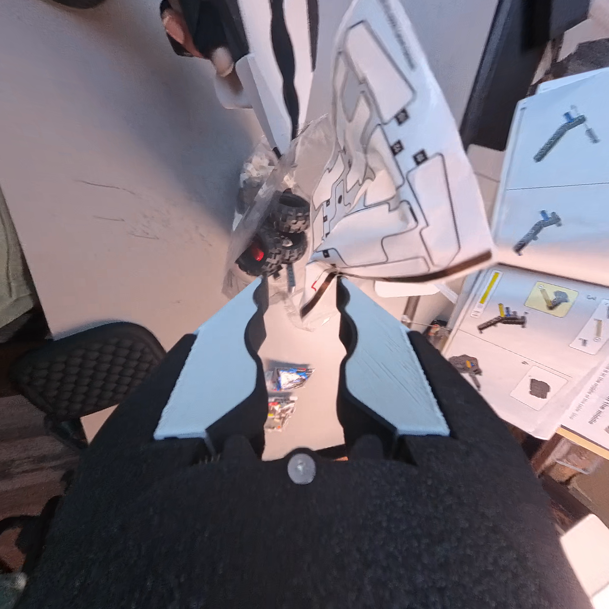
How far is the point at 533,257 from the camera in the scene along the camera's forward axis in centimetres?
25.9

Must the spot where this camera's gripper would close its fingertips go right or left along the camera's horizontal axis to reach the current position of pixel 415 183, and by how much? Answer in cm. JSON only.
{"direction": "right", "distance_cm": 4.1}

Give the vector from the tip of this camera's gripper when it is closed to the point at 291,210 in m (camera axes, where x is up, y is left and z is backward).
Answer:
(0.065, 0.011, -0.063)

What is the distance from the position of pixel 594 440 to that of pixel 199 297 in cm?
51.4

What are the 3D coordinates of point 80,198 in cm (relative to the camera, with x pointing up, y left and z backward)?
(12.2, 25.7, -29.3)

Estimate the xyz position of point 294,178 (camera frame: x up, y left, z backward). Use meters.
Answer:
(0.105, 0.008, -0.212)

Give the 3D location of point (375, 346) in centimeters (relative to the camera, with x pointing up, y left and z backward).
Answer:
(-1.4, -2.4, -8.8)

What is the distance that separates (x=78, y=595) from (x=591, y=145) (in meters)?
0.389

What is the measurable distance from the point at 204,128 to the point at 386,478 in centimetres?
37.4

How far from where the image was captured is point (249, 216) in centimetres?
22.9

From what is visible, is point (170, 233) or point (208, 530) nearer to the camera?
point (208, 530)

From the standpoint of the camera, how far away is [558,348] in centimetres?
27.1

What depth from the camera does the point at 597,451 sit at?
282 mm

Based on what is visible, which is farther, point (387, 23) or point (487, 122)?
point (487, 122)

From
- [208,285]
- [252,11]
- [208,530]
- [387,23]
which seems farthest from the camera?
[208,285]

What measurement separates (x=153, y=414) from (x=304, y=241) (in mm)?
212

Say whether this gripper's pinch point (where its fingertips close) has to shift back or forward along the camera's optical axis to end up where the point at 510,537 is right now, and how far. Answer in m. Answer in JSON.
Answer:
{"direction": "back", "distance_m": 0.107}

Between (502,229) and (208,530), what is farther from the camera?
(502,229)

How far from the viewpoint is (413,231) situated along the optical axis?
99mm

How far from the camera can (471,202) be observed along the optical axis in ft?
0.300

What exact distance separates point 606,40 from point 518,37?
5.036 ft

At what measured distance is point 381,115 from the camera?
95mm

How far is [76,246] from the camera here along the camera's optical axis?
1.021 ft

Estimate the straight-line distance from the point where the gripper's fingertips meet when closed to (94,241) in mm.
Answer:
312

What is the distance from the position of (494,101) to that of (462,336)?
1.232 ft

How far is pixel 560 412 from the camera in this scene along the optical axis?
29.2 cm

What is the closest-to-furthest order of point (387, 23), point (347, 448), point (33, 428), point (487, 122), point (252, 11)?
1. point (387, 23)
2. point (252, 11)
3. point (487, 122)
4. point (347, 448)
5. point (33, 428)
